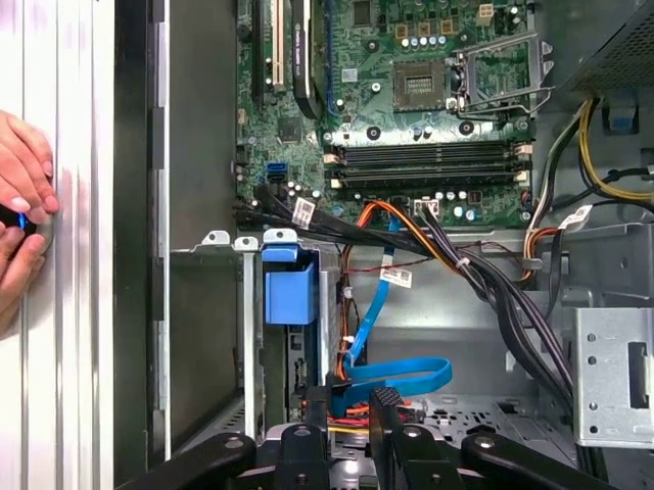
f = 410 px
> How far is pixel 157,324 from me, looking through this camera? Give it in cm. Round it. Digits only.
20
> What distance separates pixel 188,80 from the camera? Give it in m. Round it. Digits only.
0.26
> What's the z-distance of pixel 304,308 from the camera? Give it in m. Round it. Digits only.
0.20
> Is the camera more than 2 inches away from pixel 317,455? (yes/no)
Yes.
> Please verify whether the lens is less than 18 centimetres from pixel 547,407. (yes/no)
No.
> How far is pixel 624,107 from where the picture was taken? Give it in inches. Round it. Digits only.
13
